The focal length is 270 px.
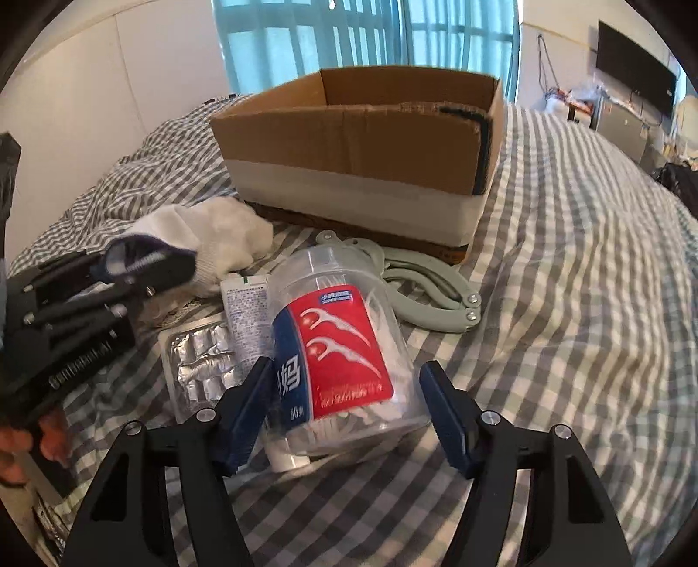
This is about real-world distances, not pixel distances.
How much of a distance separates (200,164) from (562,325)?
1.503 ft

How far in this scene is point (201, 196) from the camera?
0.273m

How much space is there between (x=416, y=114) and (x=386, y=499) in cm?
18.5

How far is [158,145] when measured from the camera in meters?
0.457

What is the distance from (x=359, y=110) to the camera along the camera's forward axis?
0.389 ft

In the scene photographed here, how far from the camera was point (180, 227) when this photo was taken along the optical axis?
13.6 cm

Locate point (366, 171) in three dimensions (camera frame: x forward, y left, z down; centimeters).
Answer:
(15.0, -1.0, -7.3)

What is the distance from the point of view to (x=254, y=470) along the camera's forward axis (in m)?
0.112

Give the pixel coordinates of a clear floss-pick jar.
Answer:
[344,358]

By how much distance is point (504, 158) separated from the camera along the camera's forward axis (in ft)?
0.843

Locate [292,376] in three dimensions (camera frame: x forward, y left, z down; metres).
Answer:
(0.096, 0.021, 0.031)

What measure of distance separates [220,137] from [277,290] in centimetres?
16.0

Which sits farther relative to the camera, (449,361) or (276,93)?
(276,93)

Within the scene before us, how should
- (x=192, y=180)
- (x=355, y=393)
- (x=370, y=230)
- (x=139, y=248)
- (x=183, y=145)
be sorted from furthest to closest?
(x=183, y=145), (x=192, y=180), (x=370, y=230), (x=139, y=248), (x=355, y=393)

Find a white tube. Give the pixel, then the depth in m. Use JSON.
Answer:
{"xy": [246, 314], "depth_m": 0.146}

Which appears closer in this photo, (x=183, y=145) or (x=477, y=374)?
(x=477, y=374)

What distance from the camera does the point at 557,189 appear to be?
201 mm

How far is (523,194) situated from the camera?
0.714 feet

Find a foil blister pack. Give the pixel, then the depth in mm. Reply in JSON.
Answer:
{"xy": [200, 367], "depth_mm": 138}

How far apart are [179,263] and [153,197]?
0.274m
